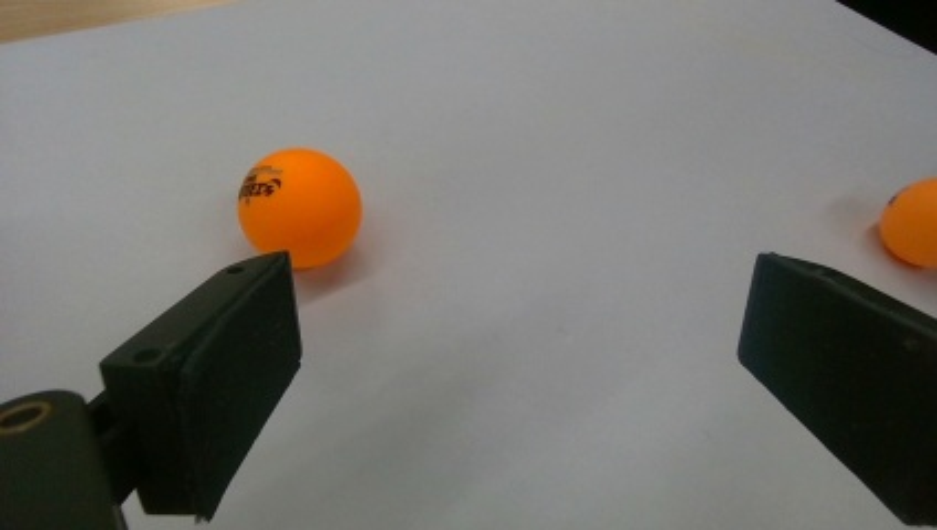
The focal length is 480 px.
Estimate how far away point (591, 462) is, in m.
0.148
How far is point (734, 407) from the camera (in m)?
0.166
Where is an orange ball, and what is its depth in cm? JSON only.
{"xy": [301, 197], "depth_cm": 14.7}
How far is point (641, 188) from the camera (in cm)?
22.3
